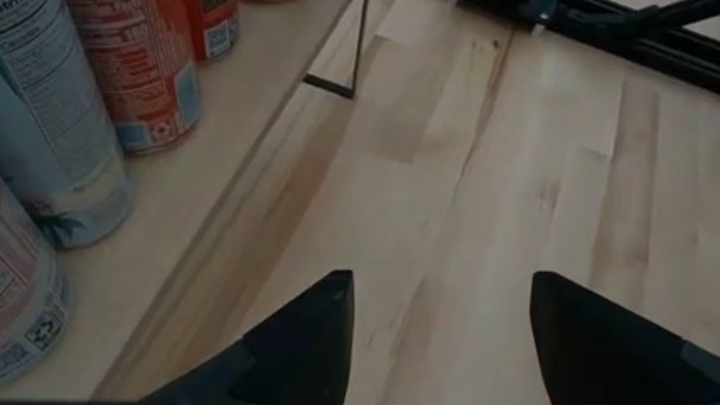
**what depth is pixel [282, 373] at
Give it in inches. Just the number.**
2.6

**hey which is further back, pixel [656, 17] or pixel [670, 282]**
pixel [656, 17]

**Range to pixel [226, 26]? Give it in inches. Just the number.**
13.1

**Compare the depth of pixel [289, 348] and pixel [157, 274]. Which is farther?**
pixel [157, 274]

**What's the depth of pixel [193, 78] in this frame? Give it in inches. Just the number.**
11.4

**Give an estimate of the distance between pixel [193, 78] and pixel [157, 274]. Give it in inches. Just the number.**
4.0

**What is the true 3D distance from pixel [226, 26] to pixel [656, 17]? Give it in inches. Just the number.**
19.3

